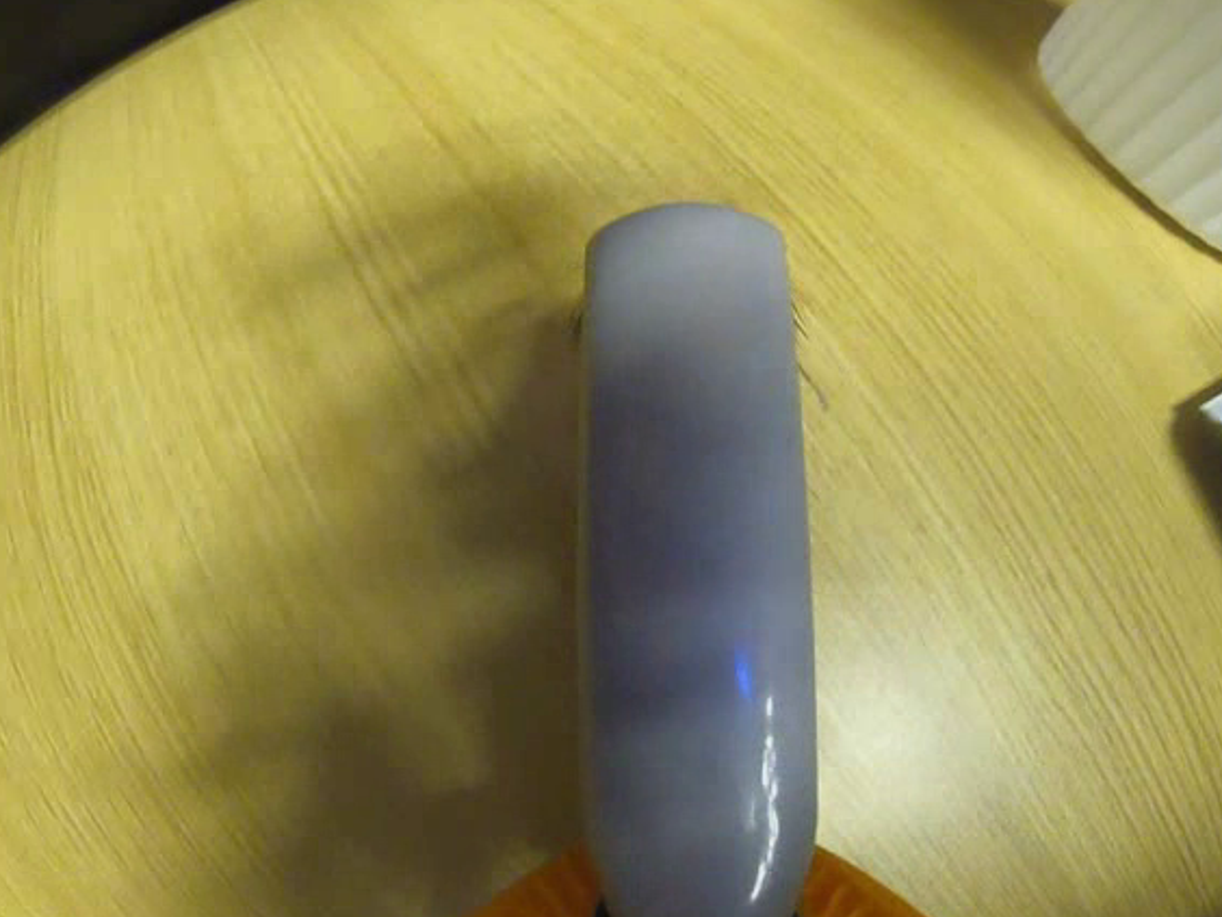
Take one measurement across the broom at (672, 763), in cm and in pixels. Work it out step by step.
Physical size ≈ 3.6 cm
Edges: (583, 763), (815, 763)
Size in the image = 815 − 583 = 232 px
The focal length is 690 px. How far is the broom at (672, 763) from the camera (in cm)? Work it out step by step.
Depth = focal length × physical size / size in the image = 690 × 3.6 / 232 = 10.7 cm
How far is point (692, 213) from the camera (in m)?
0.118
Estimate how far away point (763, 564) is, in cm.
10.5
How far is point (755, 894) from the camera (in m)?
0.091
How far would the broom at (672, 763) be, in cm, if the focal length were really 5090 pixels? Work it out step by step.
Depth = focal length × physical size / size in the image = 5090 × 3.6 / 232 = 79.0 cm
